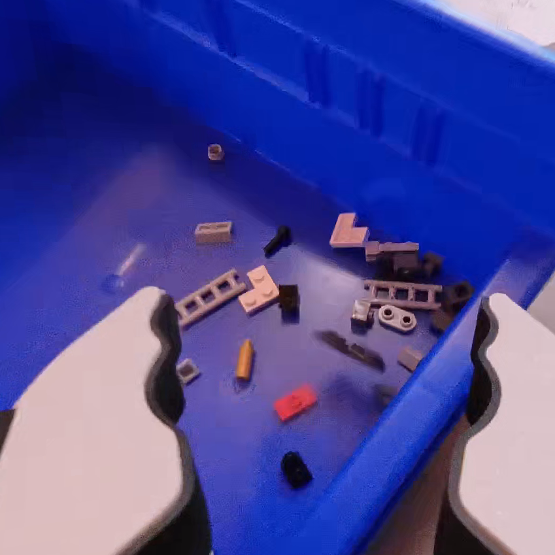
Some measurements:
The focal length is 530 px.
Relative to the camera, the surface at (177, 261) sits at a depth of 24.4 centimetres.
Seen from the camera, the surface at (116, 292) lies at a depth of 24.3 centimetres.
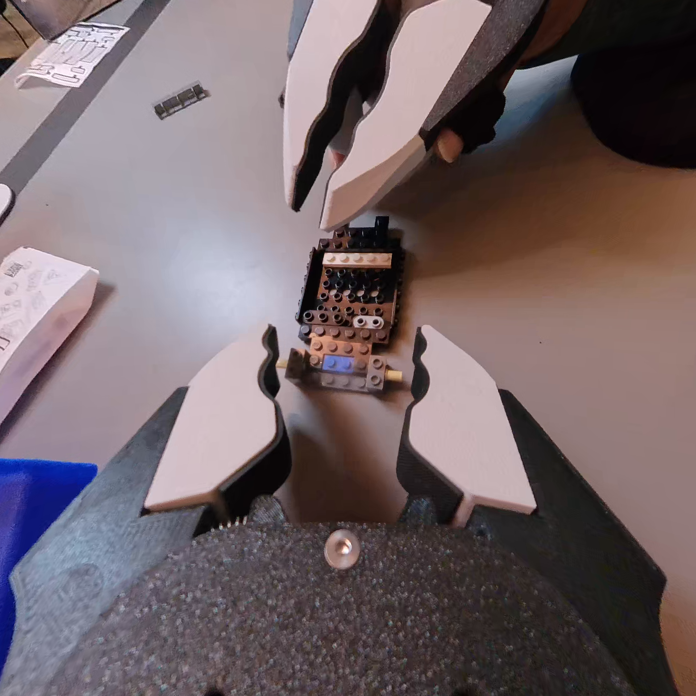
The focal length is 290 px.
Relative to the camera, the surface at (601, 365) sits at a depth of 13.1 centimetres.
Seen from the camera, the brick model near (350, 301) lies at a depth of 16.2 centimetres.
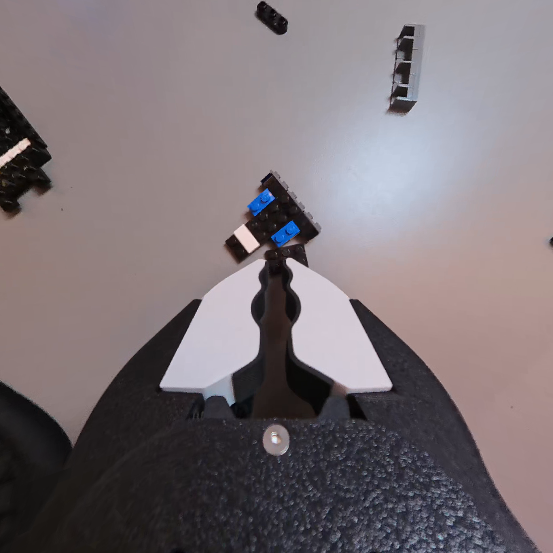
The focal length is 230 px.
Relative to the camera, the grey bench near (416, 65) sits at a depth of 14.2 centimetres.
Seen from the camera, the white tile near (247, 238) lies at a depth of 14.0 centimetres.
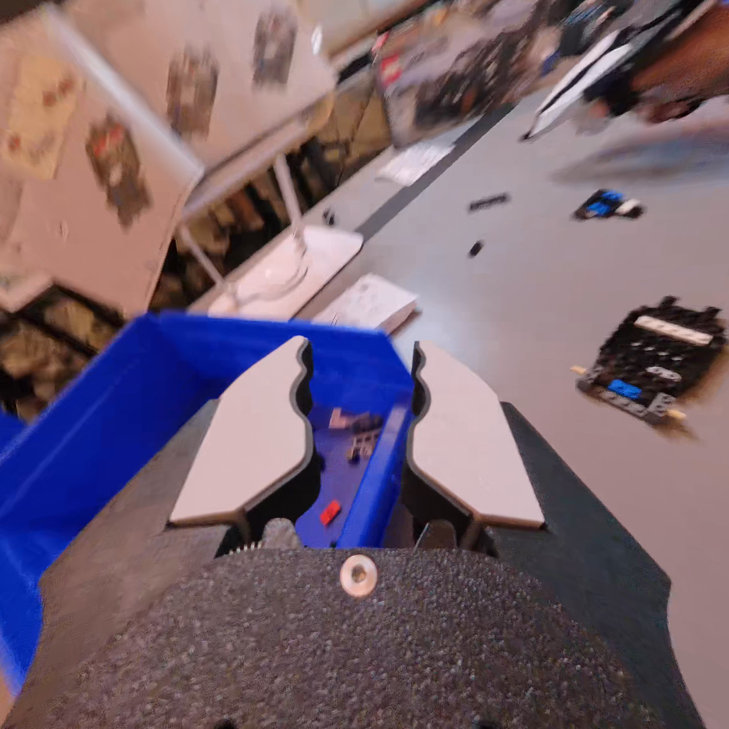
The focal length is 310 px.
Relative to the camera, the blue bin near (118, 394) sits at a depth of 30.3 centimetres.
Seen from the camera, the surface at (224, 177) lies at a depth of 30.4 centimetres.
